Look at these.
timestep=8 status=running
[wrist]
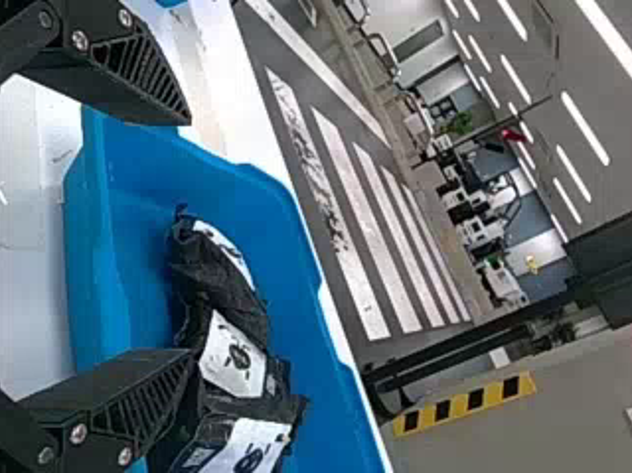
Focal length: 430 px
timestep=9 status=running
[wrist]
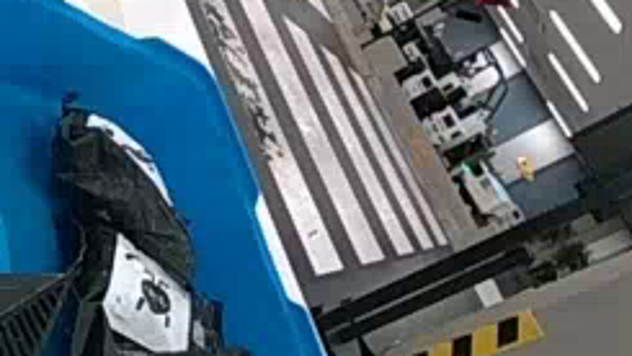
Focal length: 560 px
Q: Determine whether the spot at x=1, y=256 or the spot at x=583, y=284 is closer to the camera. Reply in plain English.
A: It looks like the spot at x=1, y=256 is nearer.
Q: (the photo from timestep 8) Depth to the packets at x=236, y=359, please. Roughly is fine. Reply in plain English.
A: Roughly 0.3 meters.
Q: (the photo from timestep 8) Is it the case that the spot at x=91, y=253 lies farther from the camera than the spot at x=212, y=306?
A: no
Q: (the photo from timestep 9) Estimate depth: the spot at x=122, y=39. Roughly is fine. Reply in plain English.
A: About 0.4 meters.
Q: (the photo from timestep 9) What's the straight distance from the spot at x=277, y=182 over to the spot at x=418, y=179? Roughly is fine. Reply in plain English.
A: roughly 4.4 meters
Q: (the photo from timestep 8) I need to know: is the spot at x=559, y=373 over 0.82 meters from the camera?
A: yes
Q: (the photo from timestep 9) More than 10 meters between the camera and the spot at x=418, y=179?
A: no
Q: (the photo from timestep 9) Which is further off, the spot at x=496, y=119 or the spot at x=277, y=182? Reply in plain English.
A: My answer is the spot at x=496, y=119.
